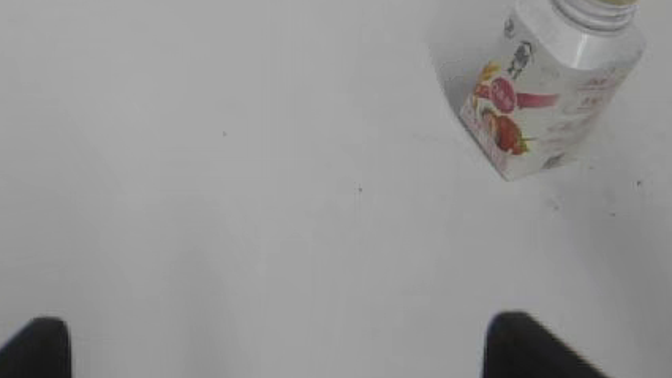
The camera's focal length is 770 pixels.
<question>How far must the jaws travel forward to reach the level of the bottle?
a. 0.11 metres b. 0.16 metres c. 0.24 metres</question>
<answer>c</answer>
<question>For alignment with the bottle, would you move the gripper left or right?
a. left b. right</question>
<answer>b</answer>
